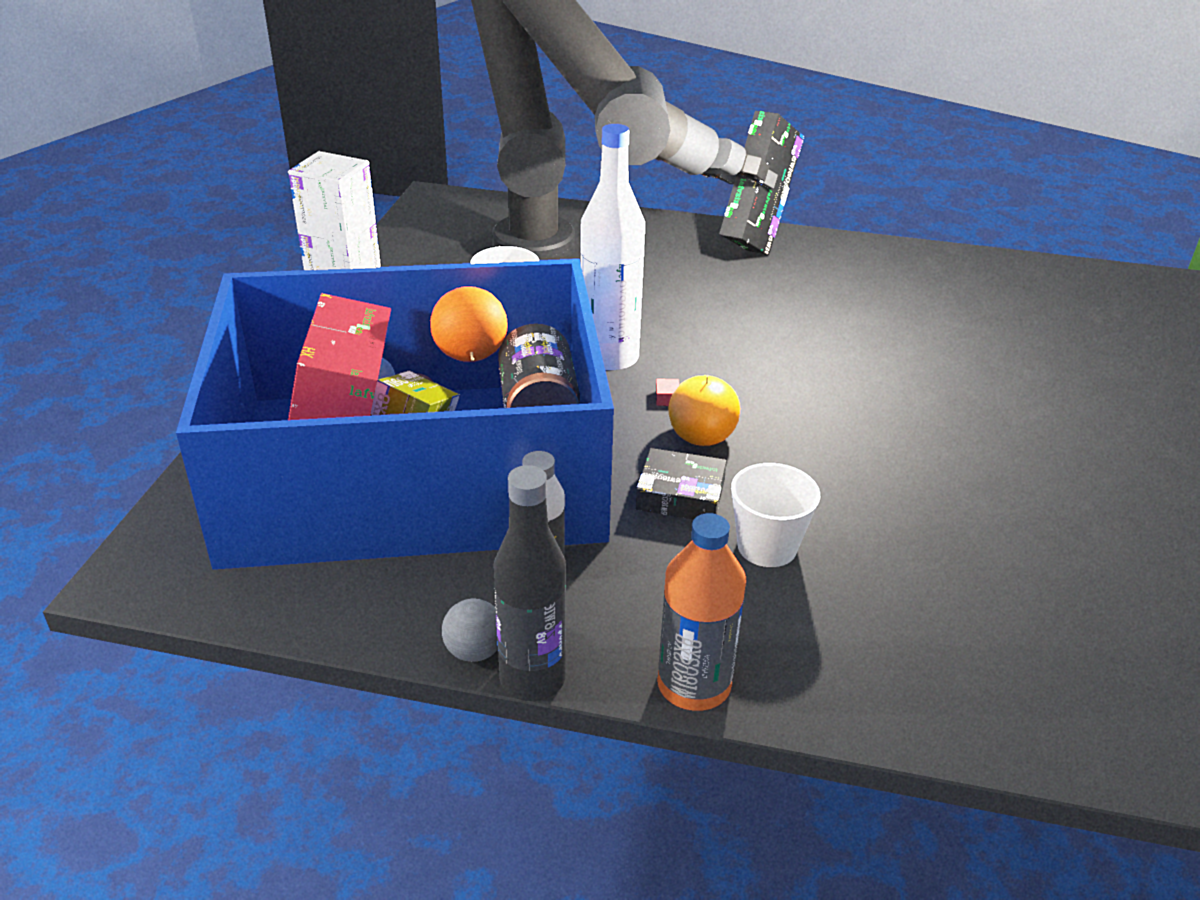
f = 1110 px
**Question:** Has the bottle at (614, 254) got more than 20 inches of space between it and the camera? Reply YES or NO.
**Answer:** YES

**Question:** Any idea how far the ball at (471, 630) is from the cup at (773, 500)? Round it.
**Answer:** 14 inches

**Question:** how far away is the spot at (322, 898) from the camera in this shot
Round it.
**Answer:** 62 inches

